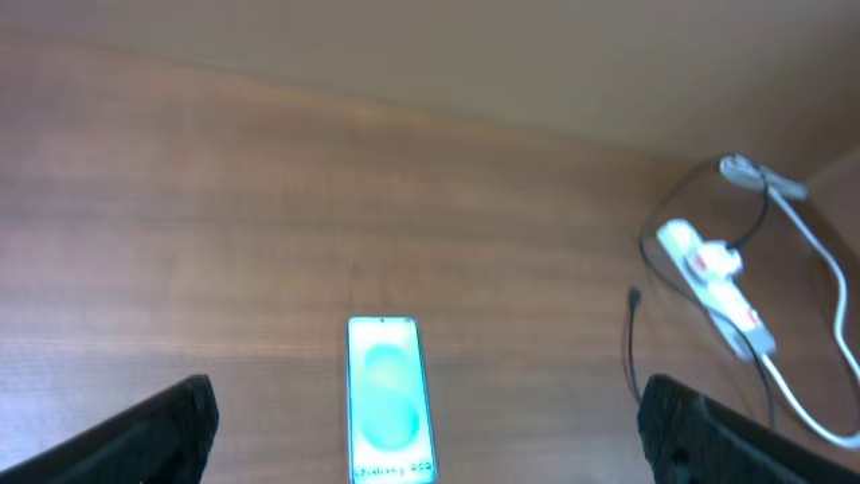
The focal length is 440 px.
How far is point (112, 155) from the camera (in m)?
0.441
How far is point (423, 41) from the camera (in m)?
0.568
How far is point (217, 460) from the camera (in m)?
0.318
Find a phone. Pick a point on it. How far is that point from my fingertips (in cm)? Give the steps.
Where the fingertips would meet: pixel (427, 397), depth ~ 9.5 cm
Phone: pixel (393, 455), depth ~ 35.6 cm
Forward = object depth - fingertip depth = 35.6 - 9.5 = 26.1 cm
Right of the fingertips ~ -3.1 cm
Down from the fingertips ~ 14.0 cm
Distance = sqrt(forward**2 + right**2 + down**2) = sqrt(26.1**2 + (-3.1)**2 + 14.0**2) = 29.8 cm
